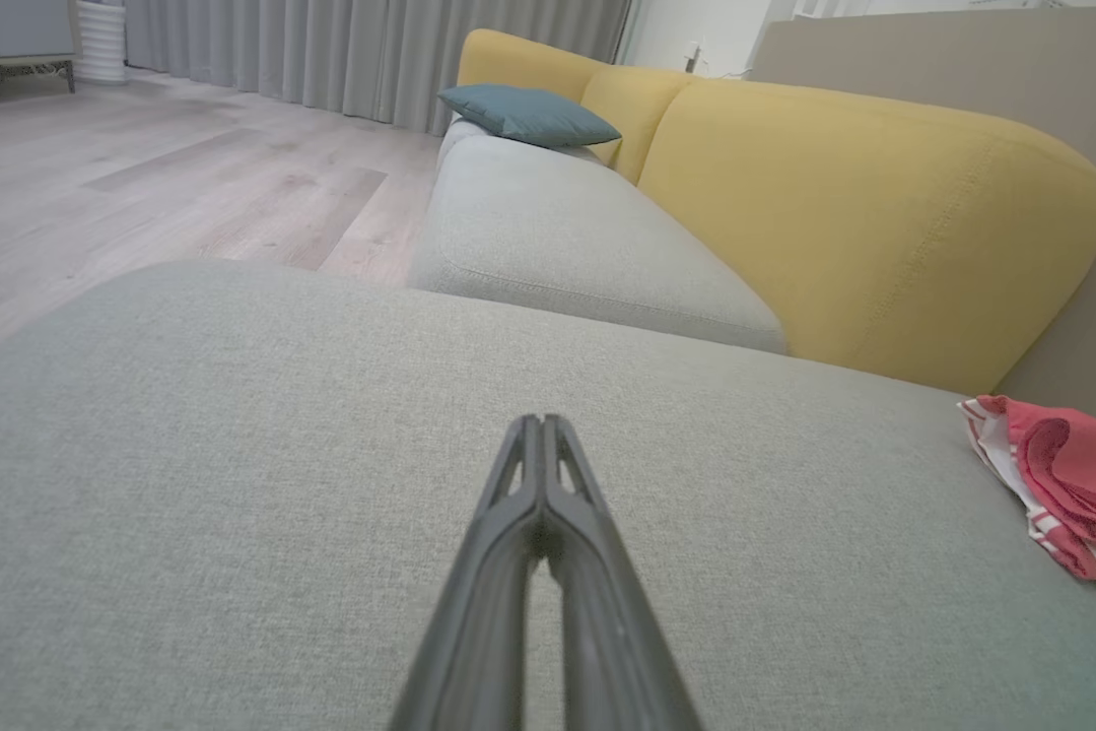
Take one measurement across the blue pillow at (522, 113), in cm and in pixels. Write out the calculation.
Physical span ≈ 64.5 cm
Endpoints: (439, 96), (619, 134)
Apparent span = √((619 − 439)² + (134 − 96)²) = 184 px
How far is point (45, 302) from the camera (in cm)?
88.2
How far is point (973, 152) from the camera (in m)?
0.588
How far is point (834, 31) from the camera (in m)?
1.275
